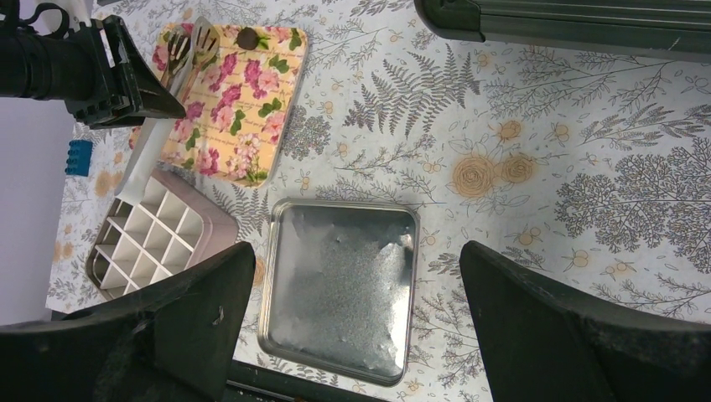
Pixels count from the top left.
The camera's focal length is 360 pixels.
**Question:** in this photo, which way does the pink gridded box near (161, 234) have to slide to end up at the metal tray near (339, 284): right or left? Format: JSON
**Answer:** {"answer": "right"}

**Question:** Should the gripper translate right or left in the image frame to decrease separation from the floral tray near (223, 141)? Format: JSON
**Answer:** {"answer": "left"}

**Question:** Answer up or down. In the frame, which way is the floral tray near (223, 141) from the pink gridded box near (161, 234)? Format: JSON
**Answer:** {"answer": "up"}

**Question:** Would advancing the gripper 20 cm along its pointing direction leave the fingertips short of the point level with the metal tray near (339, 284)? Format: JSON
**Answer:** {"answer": false}

